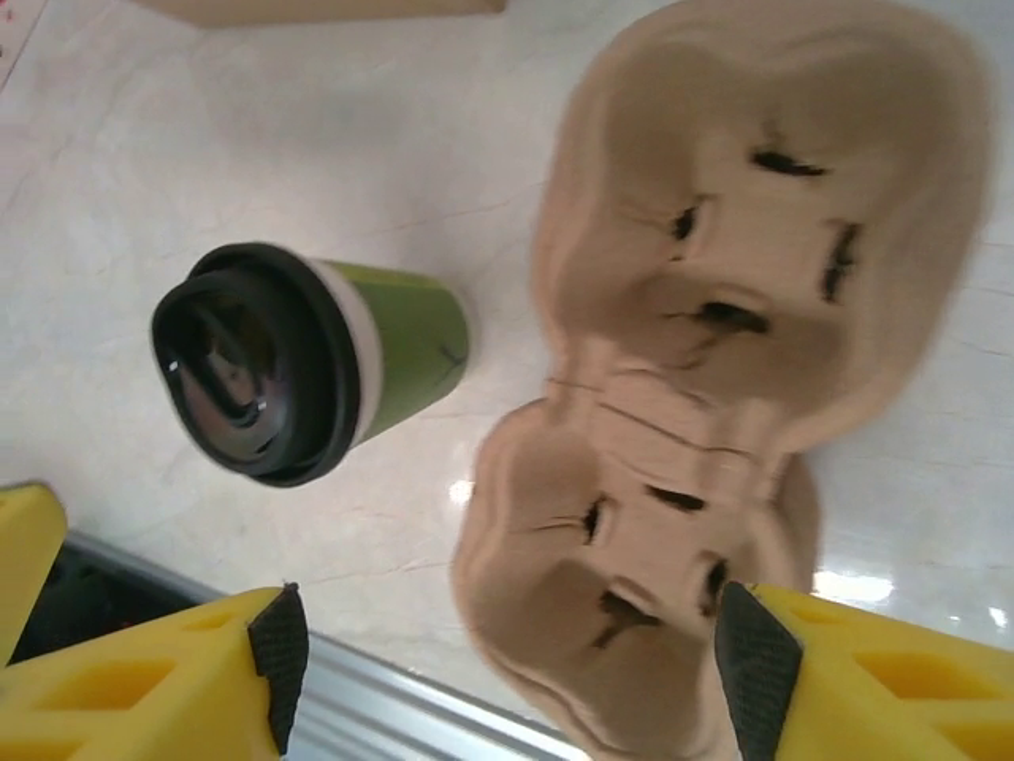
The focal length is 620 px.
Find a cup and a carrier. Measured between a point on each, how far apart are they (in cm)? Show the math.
Cup: at (316, 359), depth ≈ 20.4 cm
Carrier: at (743, 316), depth ≈ 19.0 cm
Offset in the image plane ≈ 13.6 cm
Depth offset = 20.4 - 19.0 = 1.4 cm
Distance = √(offset in the image plane² + depth offset²) = √(13.6² + 1.4²) = 13.7 cm
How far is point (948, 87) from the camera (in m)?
0.12
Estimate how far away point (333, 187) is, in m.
0.34
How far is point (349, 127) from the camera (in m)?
0.32
